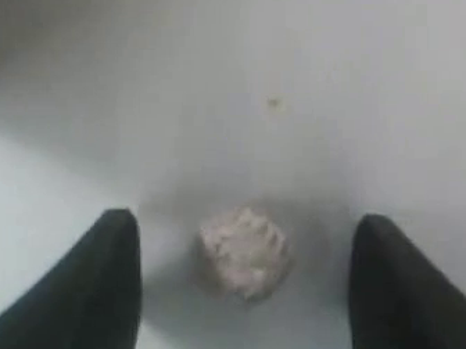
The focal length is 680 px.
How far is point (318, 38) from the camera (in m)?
0.126
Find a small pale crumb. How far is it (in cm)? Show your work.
Position in the image: (243, 255)
Opposite edges: (208, 219), (278, 284)
Apparent size = √((278 - 208)² + (284 - 219)²) = 96 px
Physical size ≈ 1.7 cm
Distance = focal length × physical size / apparent size = 680 × 1.7 / 96 = 12.0 cm
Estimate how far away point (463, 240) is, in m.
0.124
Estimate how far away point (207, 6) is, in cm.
12.7
